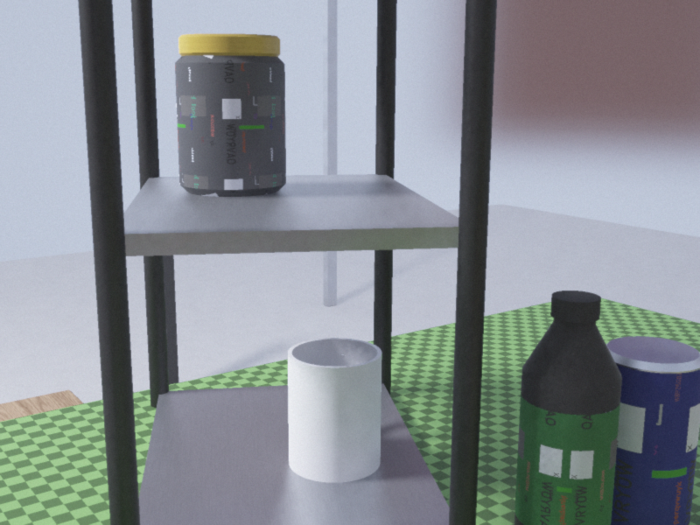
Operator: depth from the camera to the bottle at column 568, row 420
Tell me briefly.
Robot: Close to 20.2 inches.
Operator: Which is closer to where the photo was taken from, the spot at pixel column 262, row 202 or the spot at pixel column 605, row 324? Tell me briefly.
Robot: The spot at pixel column 262, row 202 is in front.
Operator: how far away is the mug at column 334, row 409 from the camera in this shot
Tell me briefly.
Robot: Estimated at 23.4 inches.
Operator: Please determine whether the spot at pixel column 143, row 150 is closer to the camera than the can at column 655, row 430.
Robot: nope
